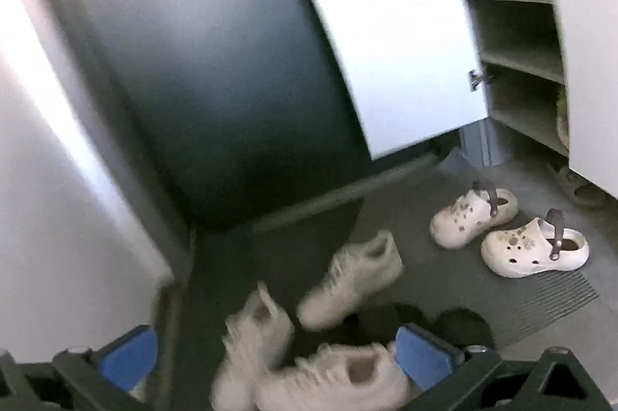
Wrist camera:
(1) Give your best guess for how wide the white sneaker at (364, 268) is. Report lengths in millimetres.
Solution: about 116 mm
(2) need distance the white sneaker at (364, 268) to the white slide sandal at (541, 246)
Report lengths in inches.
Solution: about 15.5 in
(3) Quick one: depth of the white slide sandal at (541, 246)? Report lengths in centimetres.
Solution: about 63.9 cm
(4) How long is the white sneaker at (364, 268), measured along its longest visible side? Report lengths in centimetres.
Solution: about 27.1 cm
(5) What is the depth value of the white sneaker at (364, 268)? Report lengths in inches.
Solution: about 31.4 in
